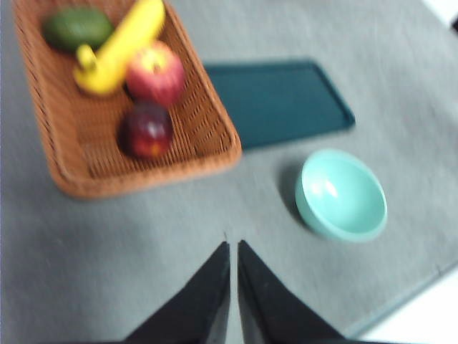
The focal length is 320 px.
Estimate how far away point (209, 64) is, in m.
0.514
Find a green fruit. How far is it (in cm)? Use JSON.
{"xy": [76, 27], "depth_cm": 39.1}
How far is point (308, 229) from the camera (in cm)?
42.7
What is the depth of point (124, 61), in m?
0.390
